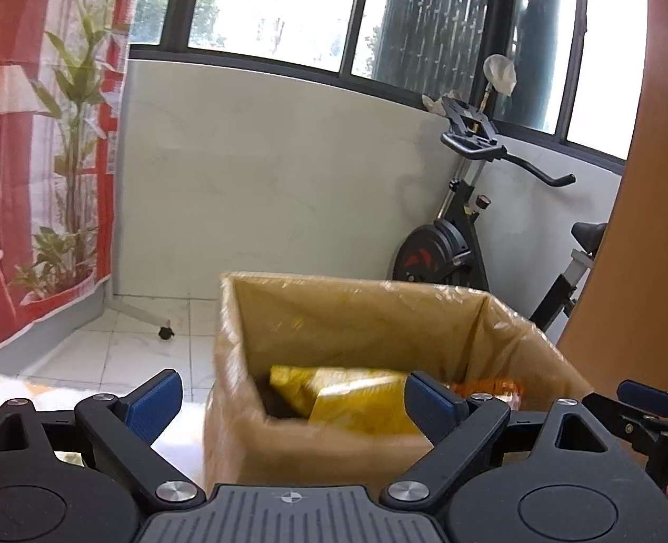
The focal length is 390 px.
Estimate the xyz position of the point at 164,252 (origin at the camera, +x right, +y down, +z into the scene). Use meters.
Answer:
(-0.691, -0.081, 1.507)

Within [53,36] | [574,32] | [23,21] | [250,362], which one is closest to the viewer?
[250,362]

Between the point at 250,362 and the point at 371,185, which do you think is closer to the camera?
the point at 250,362

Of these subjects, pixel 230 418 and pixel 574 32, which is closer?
pixel 230 418

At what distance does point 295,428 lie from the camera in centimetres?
17.4

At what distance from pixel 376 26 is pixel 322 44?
0.281 metres

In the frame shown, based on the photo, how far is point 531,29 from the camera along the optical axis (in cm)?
147.3

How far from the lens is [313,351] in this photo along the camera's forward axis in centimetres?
37.0

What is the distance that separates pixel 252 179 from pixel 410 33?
1.036m

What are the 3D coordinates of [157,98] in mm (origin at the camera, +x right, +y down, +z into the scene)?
(-641, -651, 1259)

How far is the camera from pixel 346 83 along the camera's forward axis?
61.58 inches

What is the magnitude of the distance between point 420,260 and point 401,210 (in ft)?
0.989

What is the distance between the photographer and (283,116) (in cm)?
144.7

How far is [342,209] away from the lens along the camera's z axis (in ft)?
5.568

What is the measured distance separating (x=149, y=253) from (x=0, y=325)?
77.5 centimetres

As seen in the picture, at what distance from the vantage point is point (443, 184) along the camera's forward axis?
1788 mm

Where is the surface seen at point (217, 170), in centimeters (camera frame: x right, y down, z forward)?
(-44.9, -39.4, 145.0)

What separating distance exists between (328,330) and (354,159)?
1.354 m

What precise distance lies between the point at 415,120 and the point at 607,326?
1.312 m

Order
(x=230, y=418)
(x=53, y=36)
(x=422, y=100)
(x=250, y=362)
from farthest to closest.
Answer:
(x=422, y=100) > (x=53, y=36) > (x=250, y=362) > (x=230, y=418)

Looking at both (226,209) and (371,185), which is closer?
(226,209)

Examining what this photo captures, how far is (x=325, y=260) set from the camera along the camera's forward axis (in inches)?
69.73

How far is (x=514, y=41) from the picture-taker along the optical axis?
1.584 m
